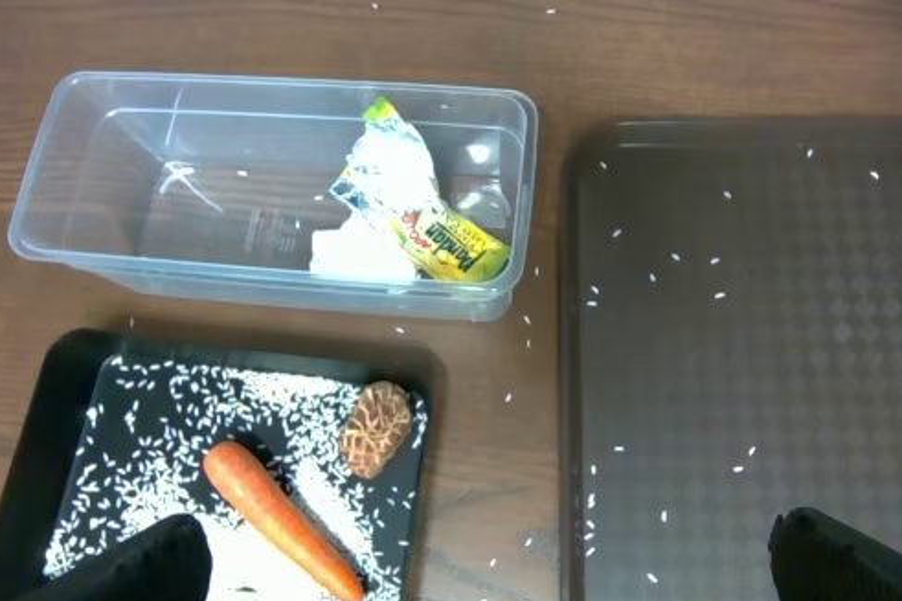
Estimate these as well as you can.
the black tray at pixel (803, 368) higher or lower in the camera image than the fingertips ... higher
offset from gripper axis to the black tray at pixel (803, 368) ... right by 0.210 m and down by 0.127 m
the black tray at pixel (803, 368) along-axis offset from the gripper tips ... 0.278 m
